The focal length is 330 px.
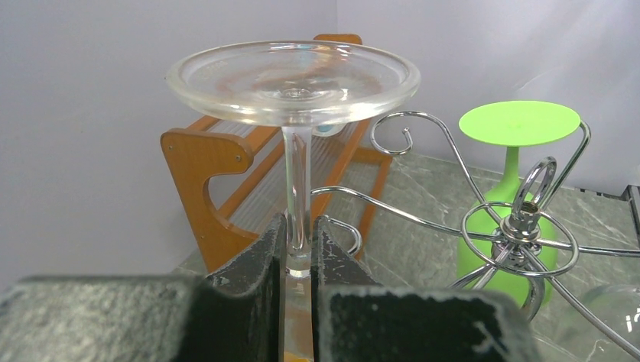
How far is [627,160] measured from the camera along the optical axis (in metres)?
0.687

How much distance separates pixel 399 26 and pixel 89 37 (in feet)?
2.091

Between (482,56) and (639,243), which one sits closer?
(639,243)

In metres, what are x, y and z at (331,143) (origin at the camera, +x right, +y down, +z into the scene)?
(0.023, -0.075, 0.661)

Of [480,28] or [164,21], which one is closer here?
[164,21]

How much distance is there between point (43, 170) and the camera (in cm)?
39.5

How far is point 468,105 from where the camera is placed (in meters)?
0.793

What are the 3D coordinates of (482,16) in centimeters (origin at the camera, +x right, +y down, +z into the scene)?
(34.0, -34.6, 69.0)

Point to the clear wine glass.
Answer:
(294, 79)

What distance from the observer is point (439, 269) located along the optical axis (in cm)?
55.8

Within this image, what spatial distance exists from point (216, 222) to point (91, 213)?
0.200 m

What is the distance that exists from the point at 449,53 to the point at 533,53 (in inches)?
6.51

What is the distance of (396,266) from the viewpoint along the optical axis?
56.7cm

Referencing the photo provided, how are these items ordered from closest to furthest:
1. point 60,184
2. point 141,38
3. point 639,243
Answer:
point 60,184
point 141,38
point 639,243

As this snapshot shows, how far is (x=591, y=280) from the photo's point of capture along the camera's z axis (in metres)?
0.522

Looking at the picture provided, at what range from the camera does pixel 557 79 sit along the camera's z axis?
676mm

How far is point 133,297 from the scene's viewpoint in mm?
33

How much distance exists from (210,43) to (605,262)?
29.99 inches
